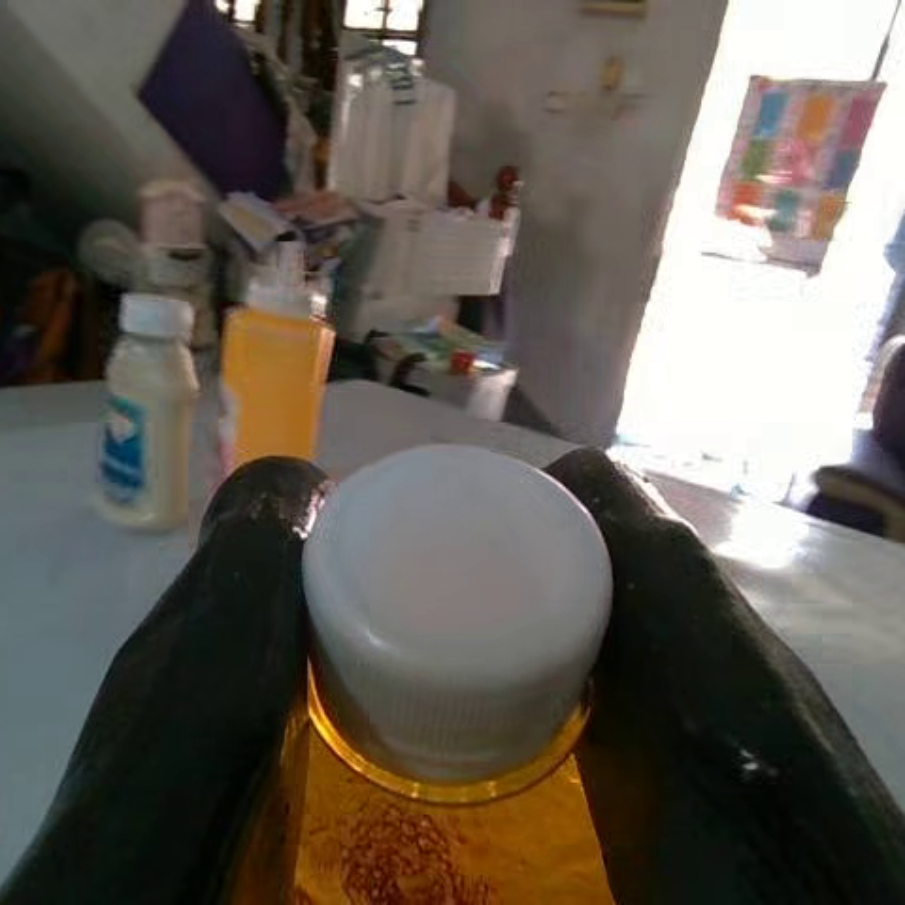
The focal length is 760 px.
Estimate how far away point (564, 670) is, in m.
0.06
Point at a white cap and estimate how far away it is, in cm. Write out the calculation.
Location: (459, 574)
Edge pixels: (458, 447), (458, 781)
Apparent size = 781 − 447 = 334 px
Physical size ≈ 3.1 cm
Depth = focal length × physical size ÷ apparent size = 760 × 3.1 ÷ 334 = 7.1 cm
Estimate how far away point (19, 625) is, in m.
0.35
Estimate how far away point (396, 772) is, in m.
0.07
